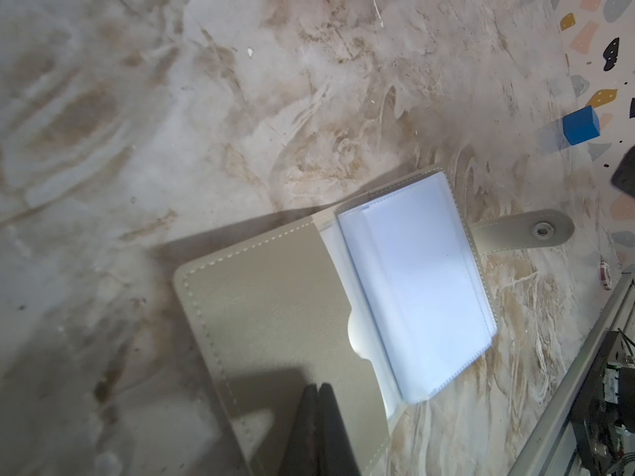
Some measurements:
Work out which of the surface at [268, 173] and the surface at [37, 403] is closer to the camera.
The surface at [37, 403]
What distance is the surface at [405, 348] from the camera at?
Around 13.1 cm
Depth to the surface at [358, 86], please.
Around 16.0 cm
